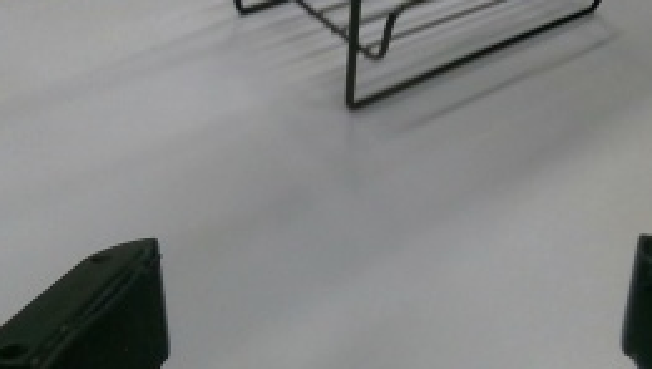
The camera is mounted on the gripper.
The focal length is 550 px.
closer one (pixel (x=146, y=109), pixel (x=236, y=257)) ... Pixel (x=236, y=257).
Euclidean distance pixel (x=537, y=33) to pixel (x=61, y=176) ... 27 cm.
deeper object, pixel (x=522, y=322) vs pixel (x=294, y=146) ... Pixel (x=294, y=146).
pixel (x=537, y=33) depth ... 33 cm.
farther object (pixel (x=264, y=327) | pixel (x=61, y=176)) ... Pixel (x=61, y=176).
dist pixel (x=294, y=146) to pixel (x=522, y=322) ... 12 cm.
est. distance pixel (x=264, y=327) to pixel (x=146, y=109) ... 13 cm.
